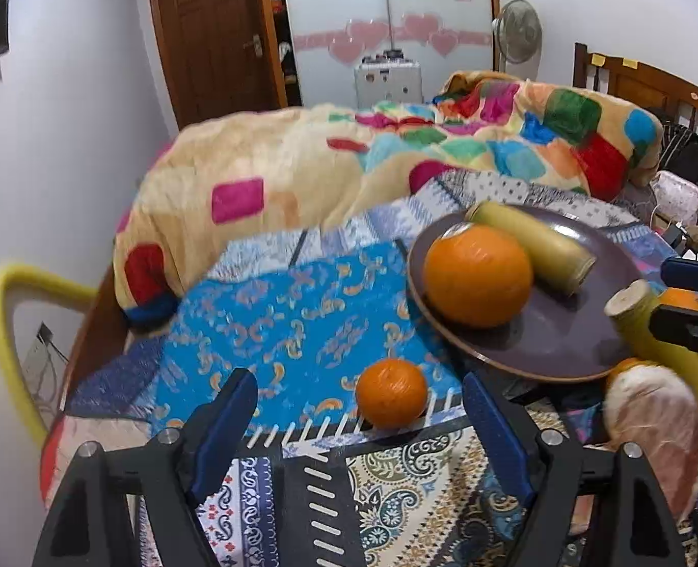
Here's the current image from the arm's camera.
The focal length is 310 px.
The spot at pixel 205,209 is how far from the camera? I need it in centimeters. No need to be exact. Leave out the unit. 46
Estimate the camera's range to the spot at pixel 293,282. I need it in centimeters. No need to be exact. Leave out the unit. 25
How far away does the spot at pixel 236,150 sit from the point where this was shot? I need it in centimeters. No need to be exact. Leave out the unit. 55
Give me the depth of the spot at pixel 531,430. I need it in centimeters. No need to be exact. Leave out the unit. 7
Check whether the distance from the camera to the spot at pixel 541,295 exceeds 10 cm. Yes.
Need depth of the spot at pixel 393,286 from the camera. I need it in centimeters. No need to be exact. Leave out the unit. 23
